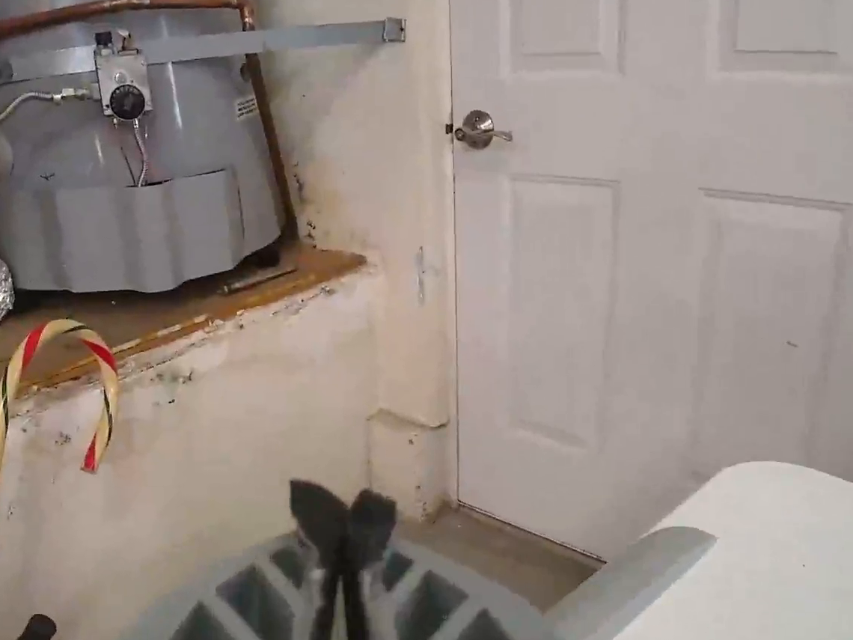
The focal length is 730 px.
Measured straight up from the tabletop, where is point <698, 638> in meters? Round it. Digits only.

0.00

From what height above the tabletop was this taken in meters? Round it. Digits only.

0.25

